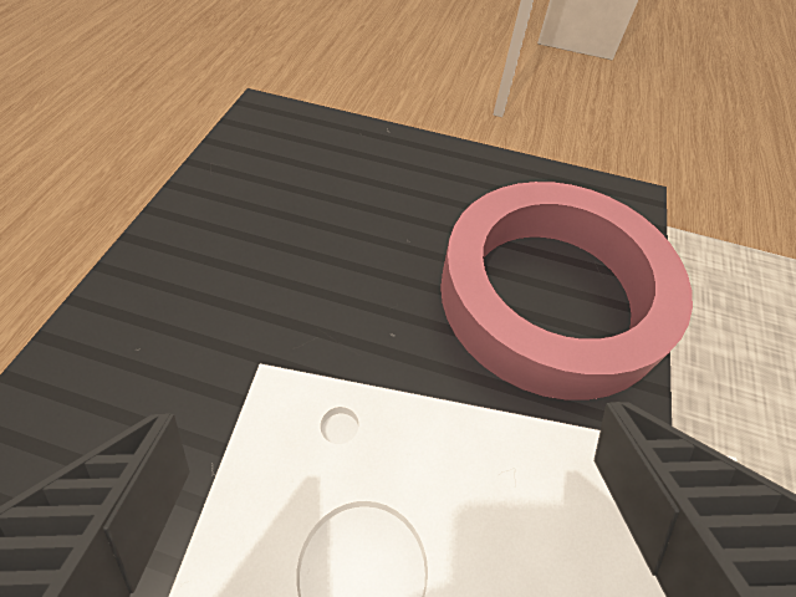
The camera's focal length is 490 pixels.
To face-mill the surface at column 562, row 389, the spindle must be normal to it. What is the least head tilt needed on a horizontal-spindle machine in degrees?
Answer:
0
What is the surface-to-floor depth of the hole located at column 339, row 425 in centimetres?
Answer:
0.7
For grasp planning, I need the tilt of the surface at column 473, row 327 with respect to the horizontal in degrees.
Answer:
89
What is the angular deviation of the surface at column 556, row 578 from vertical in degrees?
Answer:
90
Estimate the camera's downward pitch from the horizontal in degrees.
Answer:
55
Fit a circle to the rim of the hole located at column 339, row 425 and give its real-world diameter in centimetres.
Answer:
1.4
